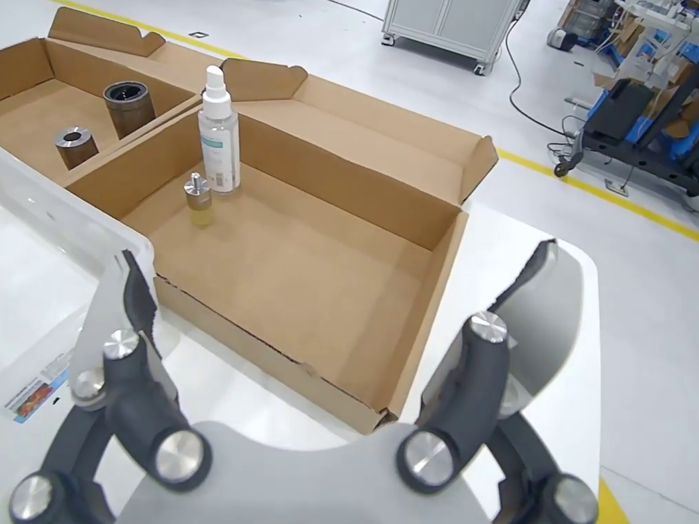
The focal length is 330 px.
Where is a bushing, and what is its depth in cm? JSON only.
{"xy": [75, 145], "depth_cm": 35.0}
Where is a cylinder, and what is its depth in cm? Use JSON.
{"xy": [130, 108], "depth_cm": 38.5}
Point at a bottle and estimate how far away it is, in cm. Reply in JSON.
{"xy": [216, 137], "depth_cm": 33.7}
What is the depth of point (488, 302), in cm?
35.1
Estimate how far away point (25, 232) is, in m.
0.330
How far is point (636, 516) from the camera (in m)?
0.707
